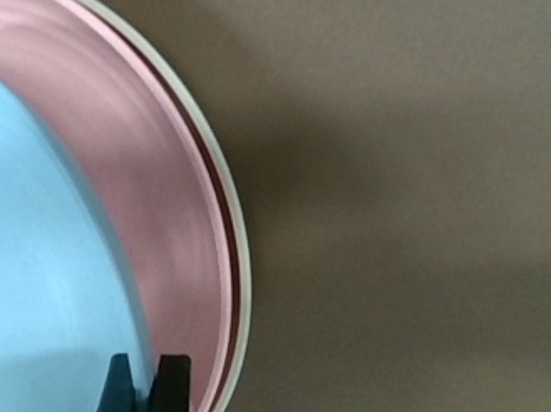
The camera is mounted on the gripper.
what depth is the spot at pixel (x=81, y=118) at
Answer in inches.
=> Looks like 8.0 inches.
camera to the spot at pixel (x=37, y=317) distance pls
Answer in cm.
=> Its depth is about 19.5 centimeters.
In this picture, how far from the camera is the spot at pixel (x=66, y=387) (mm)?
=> 193 millimeters, roughly.
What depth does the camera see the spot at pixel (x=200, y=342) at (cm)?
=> 20.6 centimeters, roughly.
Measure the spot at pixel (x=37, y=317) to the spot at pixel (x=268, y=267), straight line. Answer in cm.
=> I get 7.5 centimeters.
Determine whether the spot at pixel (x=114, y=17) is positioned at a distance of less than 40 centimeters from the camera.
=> yes
